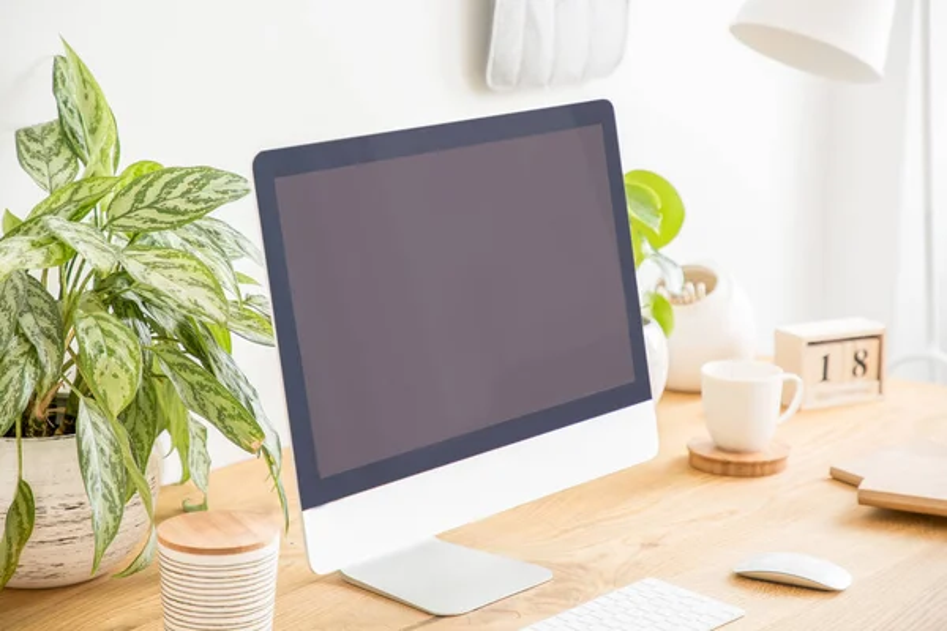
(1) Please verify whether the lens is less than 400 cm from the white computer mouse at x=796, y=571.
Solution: Yes
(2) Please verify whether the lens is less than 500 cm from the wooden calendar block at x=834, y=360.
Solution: Yes
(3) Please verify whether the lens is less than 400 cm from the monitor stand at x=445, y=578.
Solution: Yes
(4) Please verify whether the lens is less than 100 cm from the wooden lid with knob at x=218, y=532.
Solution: No
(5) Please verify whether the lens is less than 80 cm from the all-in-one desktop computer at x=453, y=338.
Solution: No
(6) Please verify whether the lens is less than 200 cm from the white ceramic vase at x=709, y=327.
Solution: No
